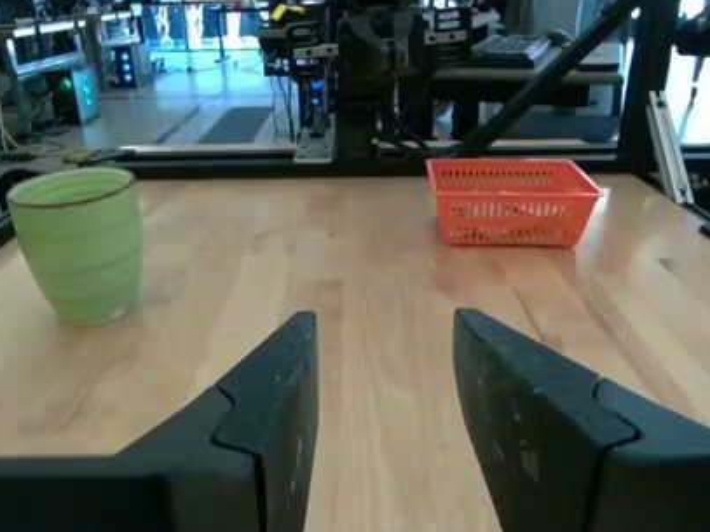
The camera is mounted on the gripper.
The image puts the green mug at a depth of 38 cm.
The real-world length of the green mug comes to approximately 12 cm.
